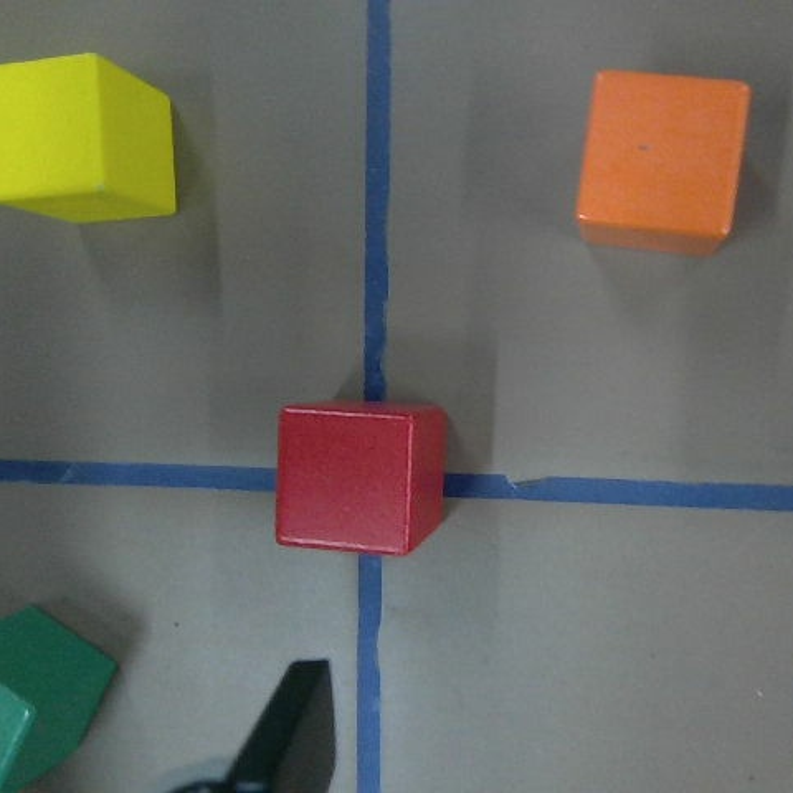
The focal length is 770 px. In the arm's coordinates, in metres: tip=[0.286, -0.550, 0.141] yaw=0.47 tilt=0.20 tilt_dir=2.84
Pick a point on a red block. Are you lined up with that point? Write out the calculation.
Red block: pixel (362, 463)
Going straight down, the gripper lands at: (590, 552)
Gap right in the image ≈ -0.075 m
Gap up in the image ≈ 0.040 m
Image right, in the arm's axes = (cos(yaw), sin(yaw)) = (cos(0.47), sin(0.47)) = (0.892, 0.453)
Image up, in the arm's axes = (-sin(yaw), cos(yaw)) = (-0.453, 0.892)
Move = gap right · image right + gap up · image up = -0.075 · (0.892, 0.453) + 0.040 · (-0.453, 0.892) = (-0.085, 0.002) m
Target = tip + move = (0.286, -0.550) + (-0.085, 0.002) = (0.201, -0.548) m
Distance to move = √((-0.085)² + 0.002²) = 0.085 m
Lined up (within 0.02 m)? 0.085 ≥ 0.02, so no
